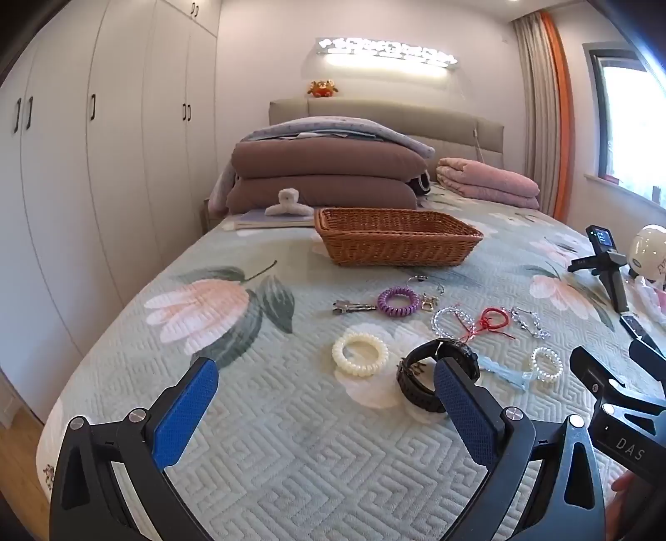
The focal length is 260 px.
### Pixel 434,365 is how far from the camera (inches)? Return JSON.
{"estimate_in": 9}

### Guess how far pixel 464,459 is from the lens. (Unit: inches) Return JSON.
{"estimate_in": 5}

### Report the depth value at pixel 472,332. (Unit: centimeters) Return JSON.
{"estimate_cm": 26}

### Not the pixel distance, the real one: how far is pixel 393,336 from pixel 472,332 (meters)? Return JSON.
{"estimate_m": 0.10}

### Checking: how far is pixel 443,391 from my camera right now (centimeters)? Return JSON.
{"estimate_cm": 10}

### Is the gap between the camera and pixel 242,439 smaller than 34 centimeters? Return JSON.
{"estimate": true}

